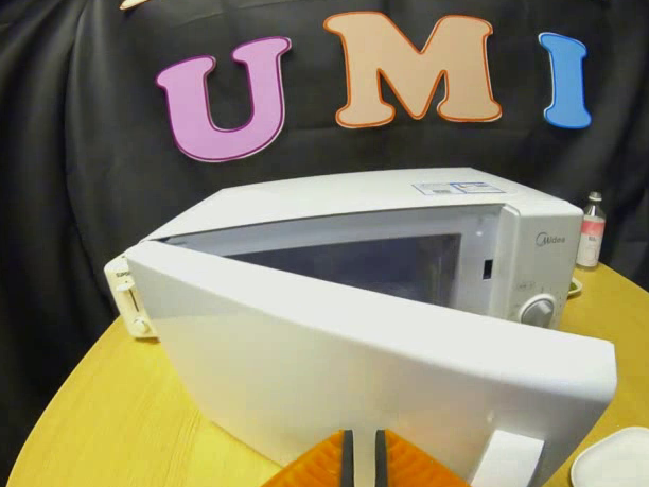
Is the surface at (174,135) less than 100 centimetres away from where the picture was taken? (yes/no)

Yes.

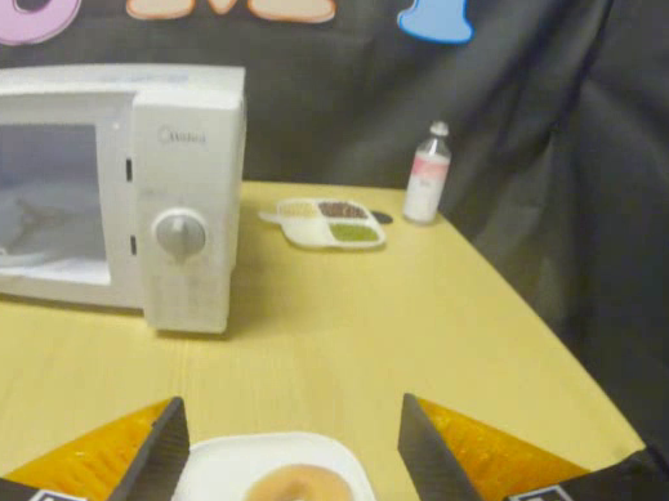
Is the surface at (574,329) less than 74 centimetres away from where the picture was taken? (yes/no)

No.

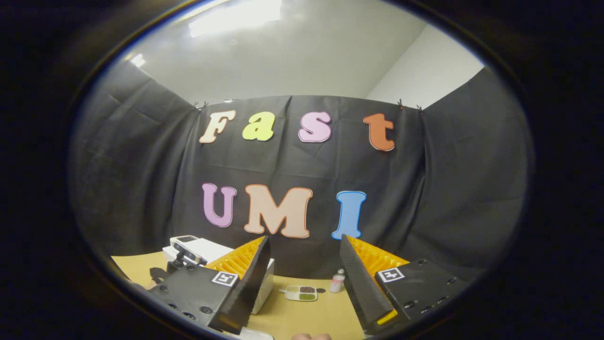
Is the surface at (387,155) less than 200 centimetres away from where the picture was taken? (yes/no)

Yes.

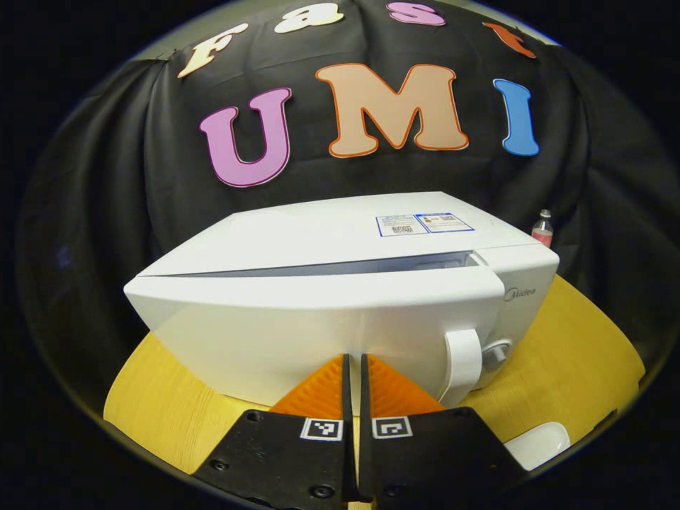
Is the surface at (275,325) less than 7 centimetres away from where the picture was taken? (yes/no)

No.

